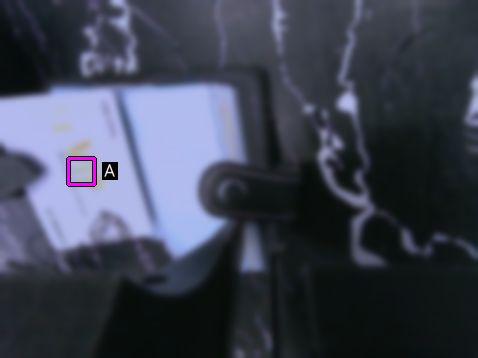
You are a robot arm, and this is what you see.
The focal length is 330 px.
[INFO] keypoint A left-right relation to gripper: left
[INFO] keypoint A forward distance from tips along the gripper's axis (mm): 27
